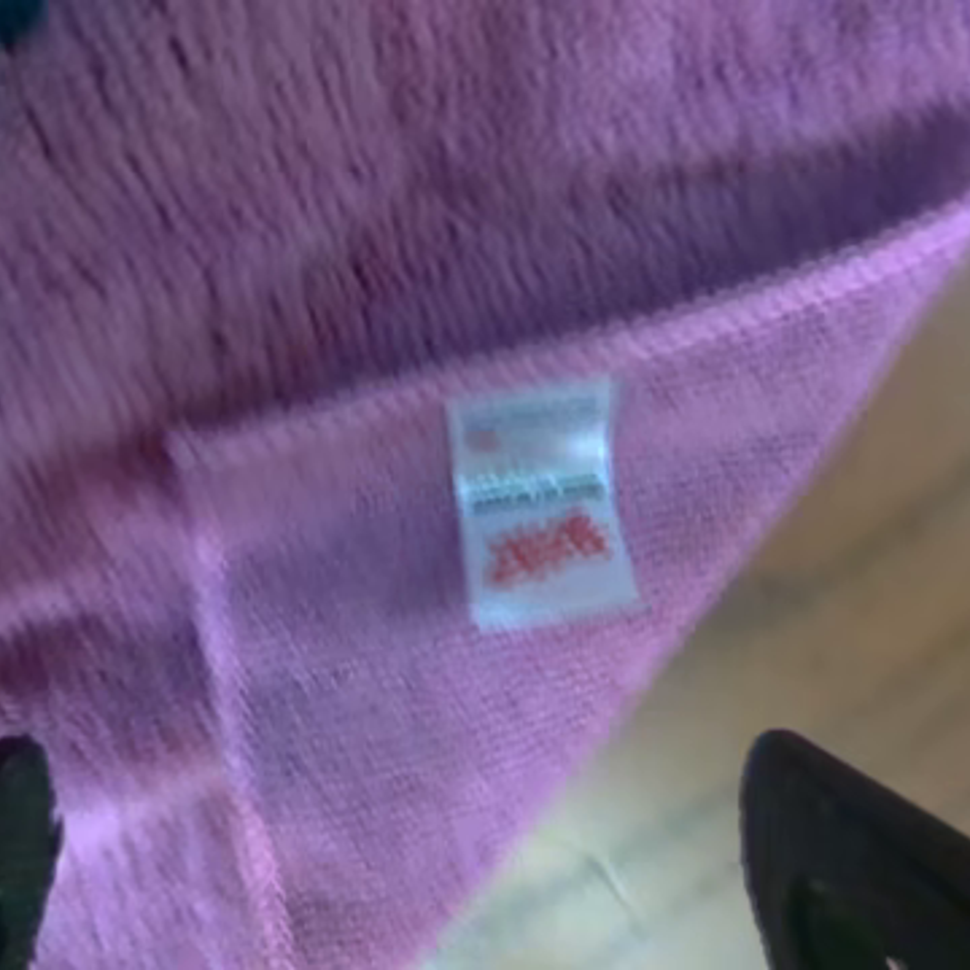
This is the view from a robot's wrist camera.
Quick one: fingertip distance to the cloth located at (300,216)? Around 0.067 metres, I'd say.
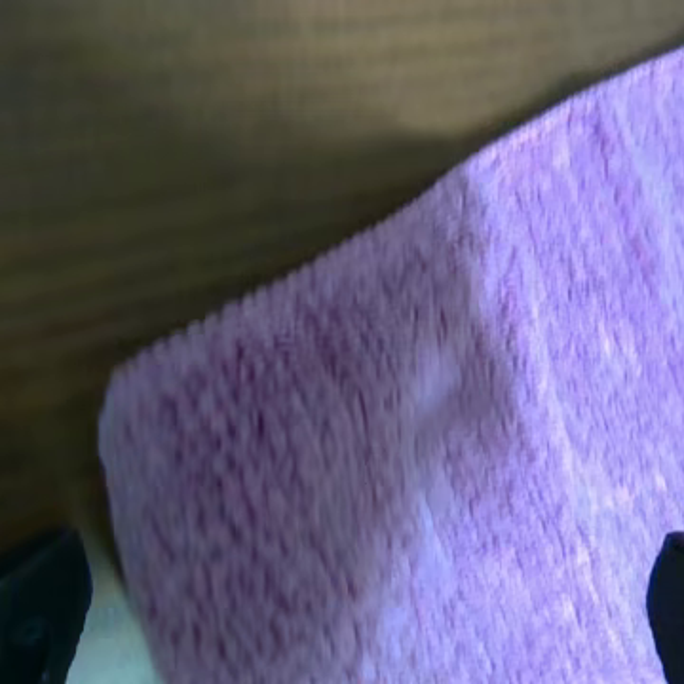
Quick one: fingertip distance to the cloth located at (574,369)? Around 0.088 metres, I'd say.
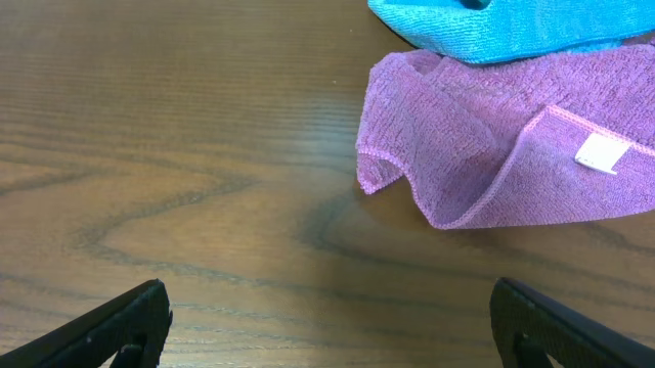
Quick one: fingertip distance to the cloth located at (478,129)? Around 0.174 metres, I'd say.
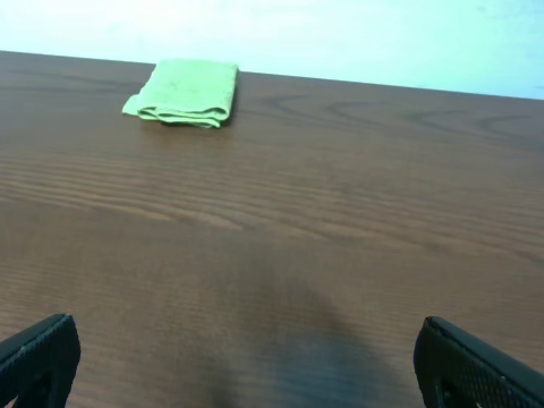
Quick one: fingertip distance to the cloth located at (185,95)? Around 0.405 metres, I'd say.
